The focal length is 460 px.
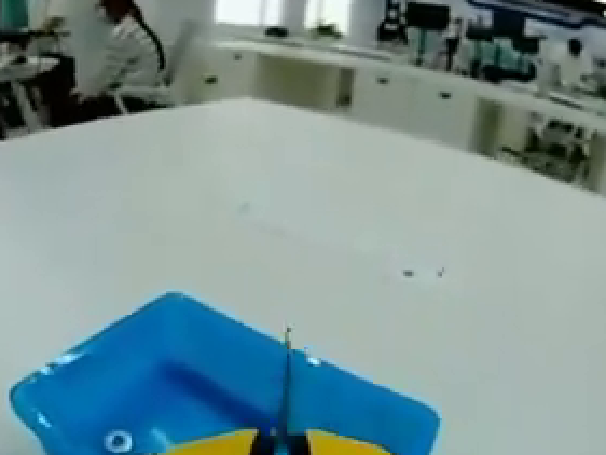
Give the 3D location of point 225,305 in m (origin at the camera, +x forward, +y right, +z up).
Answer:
(0.349, -0.060, -0.061)

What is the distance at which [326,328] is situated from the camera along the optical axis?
0.34 meters

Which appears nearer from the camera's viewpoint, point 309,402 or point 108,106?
point 309,402

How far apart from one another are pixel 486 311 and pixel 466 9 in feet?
18.81

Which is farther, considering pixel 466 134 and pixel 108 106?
pixel 466 134

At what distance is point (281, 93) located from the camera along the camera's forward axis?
138.73 inches

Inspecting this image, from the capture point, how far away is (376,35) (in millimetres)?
5520

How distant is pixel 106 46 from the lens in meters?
2.01

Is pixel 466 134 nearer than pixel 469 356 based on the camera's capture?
No

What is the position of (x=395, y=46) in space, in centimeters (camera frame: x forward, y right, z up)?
(534.5, 119.2, 226.7)

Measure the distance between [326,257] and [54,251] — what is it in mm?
259

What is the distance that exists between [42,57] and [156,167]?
6.654 feet

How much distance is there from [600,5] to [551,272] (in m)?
5.64

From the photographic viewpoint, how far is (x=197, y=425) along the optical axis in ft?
0.78

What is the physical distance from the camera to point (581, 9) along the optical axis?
14.076 ft

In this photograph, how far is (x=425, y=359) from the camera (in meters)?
0.32

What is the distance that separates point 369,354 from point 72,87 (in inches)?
105.92

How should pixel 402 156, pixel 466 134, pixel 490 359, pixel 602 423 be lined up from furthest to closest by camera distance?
1. pixel 466 134
2. pixel 402 156
3. pixel 490 359
4. pixel 602 423

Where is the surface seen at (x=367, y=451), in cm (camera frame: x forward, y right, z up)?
(9.6, 1.5, -5.2)

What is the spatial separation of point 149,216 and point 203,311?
246 mm

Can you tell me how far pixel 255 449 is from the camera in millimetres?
95

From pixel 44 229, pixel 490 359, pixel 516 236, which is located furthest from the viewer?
pixel 516 236

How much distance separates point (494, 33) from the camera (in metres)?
4.72
